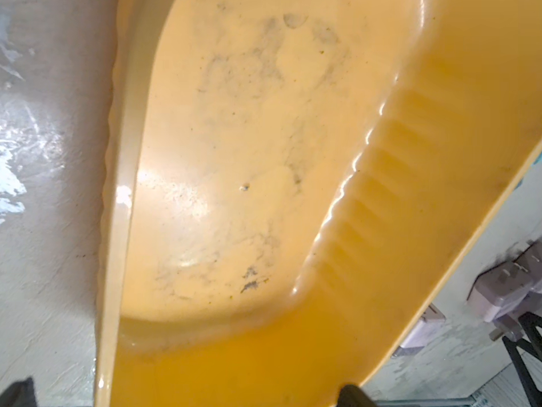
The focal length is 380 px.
nearest pick (the surface at (x=2, y=12), the surface at (x=250, y=289))	the surface at (x=2, y=12)
viewer distance to the surface at (x=76, y=319)	189 mm
far object the surface at (x=219, y=105) vs the surface at (x=207, y=30)	the surface at (x=219, y=105)
deeper object, the surface at (x=532, y=245) vs the surface at (x=350, y=57)	the surface at (x=532, y=245)
dist the surface at (x=219, y=105) to the surface at (x=350, y=57)	62 mm
straight-line distance the surface at (x=532, y=245) to the surface at (x=207, y=30)	422 mm
